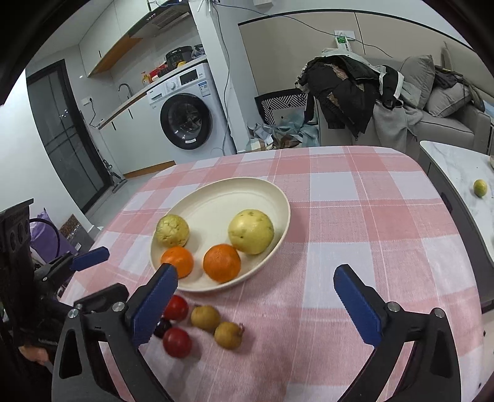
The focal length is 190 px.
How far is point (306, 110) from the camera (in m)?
1.199
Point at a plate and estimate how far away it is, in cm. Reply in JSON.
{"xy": [208, 210], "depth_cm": 28.7}
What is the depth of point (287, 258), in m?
0.197
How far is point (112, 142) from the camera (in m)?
1.615
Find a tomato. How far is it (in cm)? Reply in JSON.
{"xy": [177, 344], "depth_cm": 12.5}
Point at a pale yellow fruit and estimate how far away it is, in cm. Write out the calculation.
Position in the image: (251, 231)
Opposite edges: (232, 219), (269, 244)
Span in pixels = √((269 − 232)² + (244 − 219)²) = 45 px
Physical span ≈ 4.4 cm
Distance from the camera = focal length × physical span / span in pixels = 190 × 4.4 / 45 = 18.6 cm
